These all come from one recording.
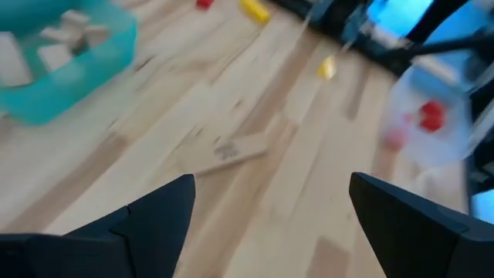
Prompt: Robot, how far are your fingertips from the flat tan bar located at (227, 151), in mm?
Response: 227 mm in a straight line.

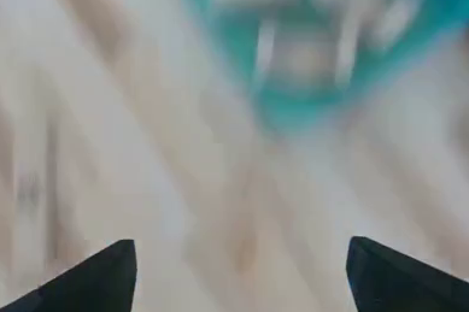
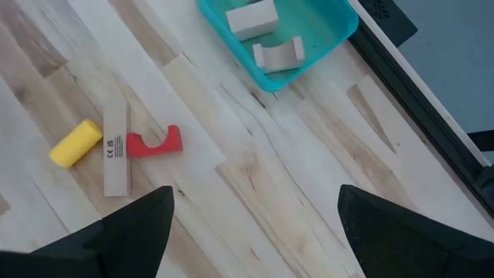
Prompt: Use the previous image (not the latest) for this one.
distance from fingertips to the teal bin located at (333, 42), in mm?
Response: The fingertips are 195 mm from the teal bin located at (333, 42).

